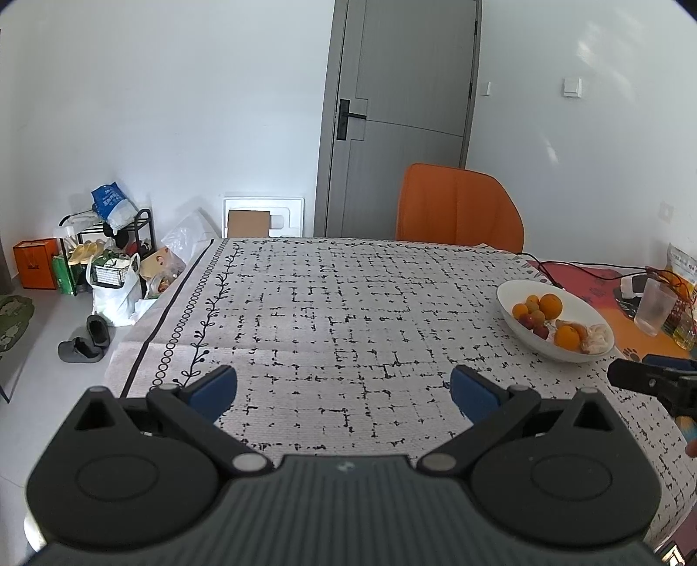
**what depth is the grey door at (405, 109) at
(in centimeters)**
Approx. 162.3 cm.

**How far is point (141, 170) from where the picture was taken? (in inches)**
Approx. 60.9 in.

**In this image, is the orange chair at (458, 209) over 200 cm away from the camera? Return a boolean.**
False

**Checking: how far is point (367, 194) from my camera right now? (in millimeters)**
Approx. 1842 mm.

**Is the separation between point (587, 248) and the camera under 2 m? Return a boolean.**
True

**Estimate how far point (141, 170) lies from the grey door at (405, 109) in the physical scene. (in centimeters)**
Approx. 158.9 cm.

